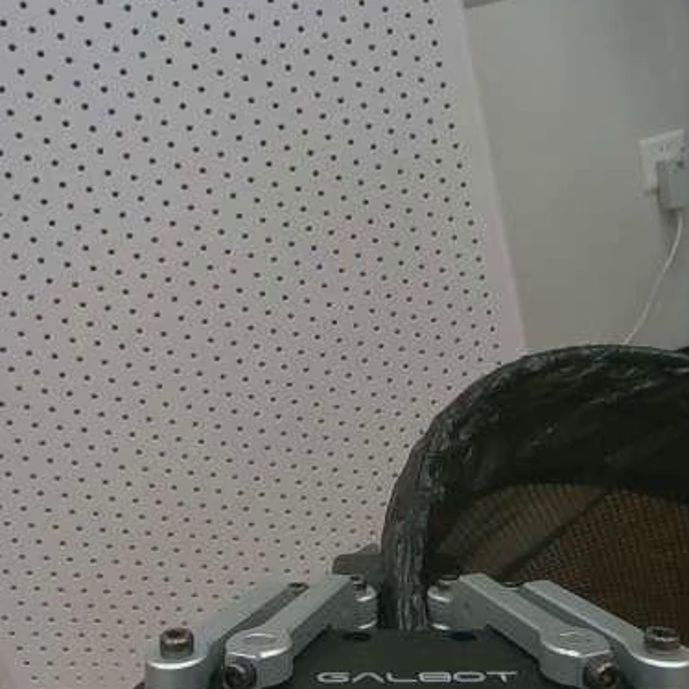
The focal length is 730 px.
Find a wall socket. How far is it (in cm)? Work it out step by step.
Location: (671, 146)
Edges: (641, 163), (687, 159)
Size in the image = sqrt((687 - 641)^2 + (163 - 159)^2) = 46 px
Actual size ≈ 8.0 cm
Distance = focal length * actual size / size in the image = 730 * 8.0 / 46 = 127.0 cm
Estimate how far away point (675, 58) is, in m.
1.169
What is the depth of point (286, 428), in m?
0.629
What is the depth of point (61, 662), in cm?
63.5
